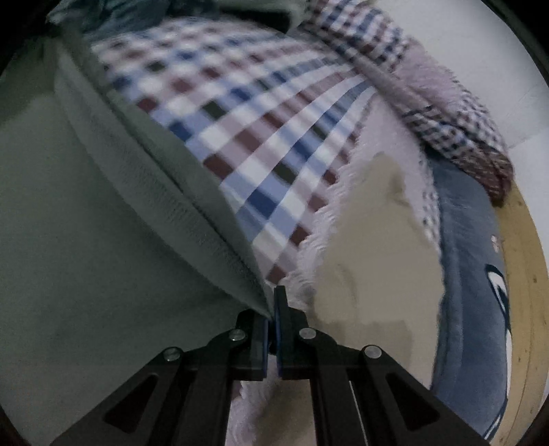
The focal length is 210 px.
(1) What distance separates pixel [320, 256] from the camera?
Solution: Approximately 20.1 centimeters.
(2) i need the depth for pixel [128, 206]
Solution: Approximately 11.4 centimeters.
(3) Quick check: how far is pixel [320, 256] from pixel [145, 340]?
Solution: Approximately 16.6 centimeters.
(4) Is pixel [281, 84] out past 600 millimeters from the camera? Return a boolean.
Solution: False
